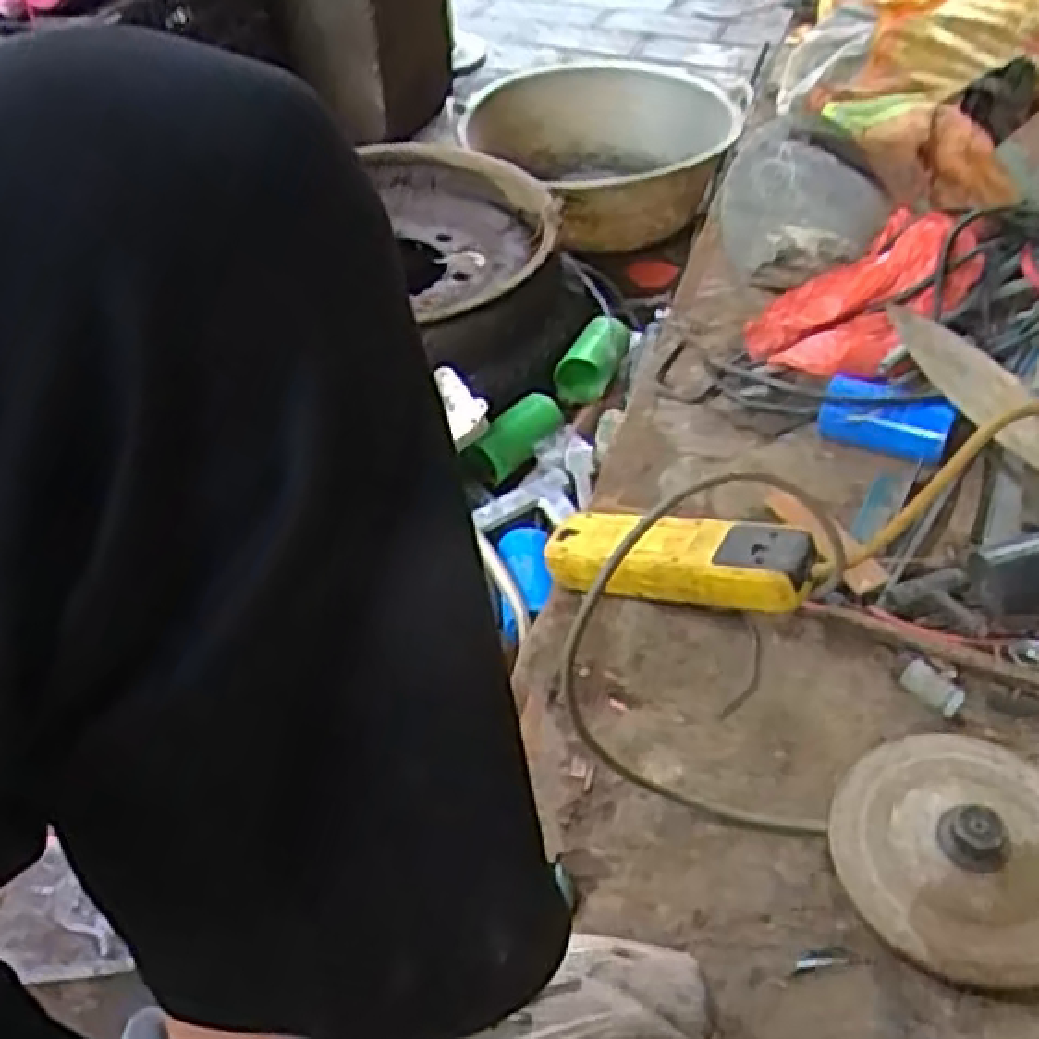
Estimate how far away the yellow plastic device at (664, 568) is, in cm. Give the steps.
Edge pixels: (545, 550), (809, 570)
Real size ≈ 18.5 cm
Apparent size = √((809 − 545)² + (570 − 550)²) = 265 px
Focal length ≈ 1040 px
Depth = focal length × real size / apparent size = 1040 × 18.5 / 265 = 72.6 cm
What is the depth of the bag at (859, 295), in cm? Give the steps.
Edge pixels: (771, 367), (972, 223)
Real size ≈ 21.6 cm
Apparent size = √((972 − 771)² + (367 − 223)²) = 247 px
Depth = focal length × real size / apparent size = 1040 × 21.6 / 247 = 90.9 cm
